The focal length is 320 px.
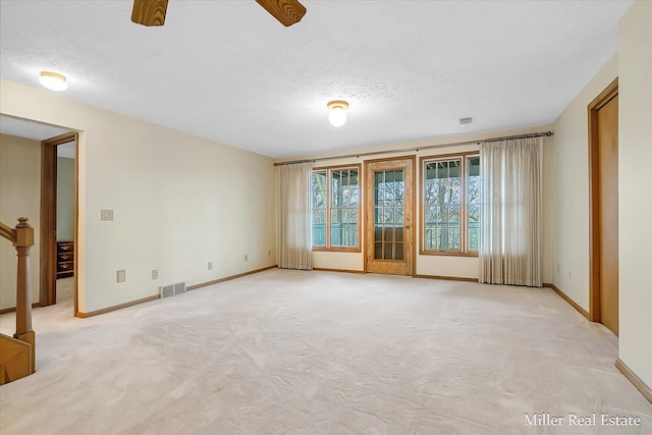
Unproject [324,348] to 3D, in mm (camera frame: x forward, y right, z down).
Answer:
(2705, -13, 1127)

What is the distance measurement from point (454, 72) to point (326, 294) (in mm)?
3242

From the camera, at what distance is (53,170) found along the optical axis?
452cm

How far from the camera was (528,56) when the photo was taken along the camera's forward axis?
2771mm

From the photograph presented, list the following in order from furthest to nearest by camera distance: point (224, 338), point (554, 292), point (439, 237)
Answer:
point (439, 237), point (554, 292), point (224, 338)

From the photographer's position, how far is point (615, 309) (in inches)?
116

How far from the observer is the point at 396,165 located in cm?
608

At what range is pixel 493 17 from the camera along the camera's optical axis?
2229mm

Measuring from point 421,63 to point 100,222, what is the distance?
4032mm

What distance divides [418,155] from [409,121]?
137 cm

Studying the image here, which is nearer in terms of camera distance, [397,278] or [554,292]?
[554,292]

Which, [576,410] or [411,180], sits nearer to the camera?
[576,410]

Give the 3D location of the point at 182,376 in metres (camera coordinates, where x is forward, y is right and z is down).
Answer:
(2.24, -1.02, 1.13)

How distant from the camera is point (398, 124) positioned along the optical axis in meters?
4.79

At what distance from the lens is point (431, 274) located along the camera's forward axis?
5.77 metres

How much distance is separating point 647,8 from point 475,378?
2591 mm

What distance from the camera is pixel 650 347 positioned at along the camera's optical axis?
191cm

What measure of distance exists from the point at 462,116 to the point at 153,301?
5.01m

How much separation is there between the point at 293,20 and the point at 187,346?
2653 millimetres

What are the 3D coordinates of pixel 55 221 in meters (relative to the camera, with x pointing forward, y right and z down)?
(4.53, -3.89, 0.06)

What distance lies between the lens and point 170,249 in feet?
15.6

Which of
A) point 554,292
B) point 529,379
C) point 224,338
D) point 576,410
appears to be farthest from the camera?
point 554,292

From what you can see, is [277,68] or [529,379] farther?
[277,68]
